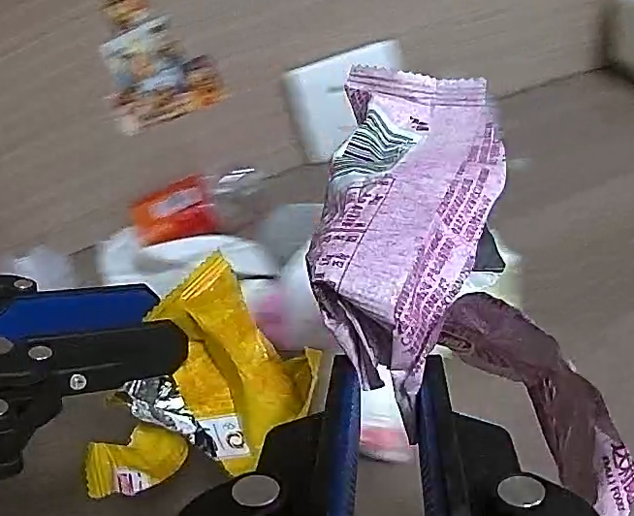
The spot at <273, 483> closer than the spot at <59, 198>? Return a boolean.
True
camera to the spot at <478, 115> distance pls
The distance from the camera to the spot at <478, 115> is 15.7 cm.
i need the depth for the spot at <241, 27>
From the look of it, the spot at <241, 27> is 43.3 cm from the camera.
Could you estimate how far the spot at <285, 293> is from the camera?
Measured from the camera, the spot at <285, 293> is 33.1 cm away.
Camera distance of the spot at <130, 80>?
The distance from the camera to the spot at <130, 80> is 43.7 cm.
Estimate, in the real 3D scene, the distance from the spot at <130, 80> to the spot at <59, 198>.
A string stretched from the spot at <130, 80> to the spot at <59, 198> would measure 12.1 cm.
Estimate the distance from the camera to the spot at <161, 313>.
The photo places the spot at <161, 313> at a depth of 18.4 cm.
